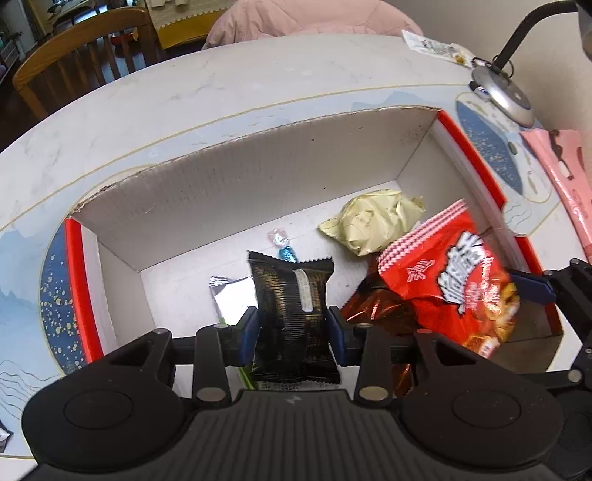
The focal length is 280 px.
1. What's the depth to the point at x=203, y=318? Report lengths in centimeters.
about 20.9 cm
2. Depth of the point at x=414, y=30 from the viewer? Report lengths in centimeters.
about 44.2 cm
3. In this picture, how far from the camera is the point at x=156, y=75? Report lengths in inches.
about 12.4 in
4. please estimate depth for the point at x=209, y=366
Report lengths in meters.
about 0.073 m
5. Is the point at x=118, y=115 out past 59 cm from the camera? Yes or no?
no
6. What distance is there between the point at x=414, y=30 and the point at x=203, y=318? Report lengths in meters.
about 0.694 m
